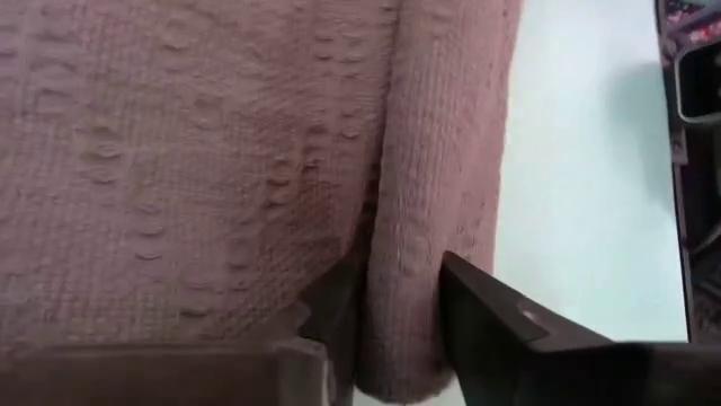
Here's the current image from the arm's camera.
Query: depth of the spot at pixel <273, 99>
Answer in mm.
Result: 112 mm
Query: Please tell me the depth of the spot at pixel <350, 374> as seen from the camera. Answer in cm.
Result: 8.5 cm
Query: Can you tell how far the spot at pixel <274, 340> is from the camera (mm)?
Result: 59 mm
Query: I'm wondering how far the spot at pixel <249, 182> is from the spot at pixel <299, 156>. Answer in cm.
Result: 1.7 cm
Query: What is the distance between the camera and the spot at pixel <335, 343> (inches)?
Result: 2.6 in
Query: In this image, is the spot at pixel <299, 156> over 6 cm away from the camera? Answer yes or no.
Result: Yes
